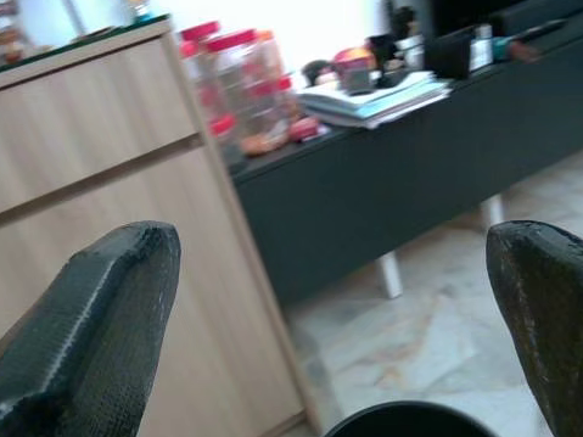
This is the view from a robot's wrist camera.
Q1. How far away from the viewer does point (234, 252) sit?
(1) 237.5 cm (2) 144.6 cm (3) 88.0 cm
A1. 3

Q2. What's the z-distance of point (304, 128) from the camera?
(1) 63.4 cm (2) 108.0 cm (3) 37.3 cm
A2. 2

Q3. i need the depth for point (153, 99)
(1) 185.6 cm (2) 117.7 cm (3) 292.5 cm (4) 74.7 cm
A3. 4

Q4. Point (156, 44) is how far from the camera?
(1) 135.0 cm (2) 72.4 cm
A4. 2

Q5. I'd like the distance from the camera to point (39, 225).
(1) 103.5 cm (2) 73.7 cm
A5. 2

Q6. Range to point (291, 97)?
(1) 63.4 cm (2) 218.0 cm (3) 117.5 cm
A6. 3

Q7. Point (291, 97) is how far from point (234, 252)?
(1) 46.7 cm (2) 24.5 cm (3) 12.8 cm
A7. 1

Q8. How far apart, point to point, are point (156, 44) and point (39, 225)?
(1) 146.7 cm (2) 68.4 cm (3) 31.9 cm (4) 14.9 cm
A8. 3

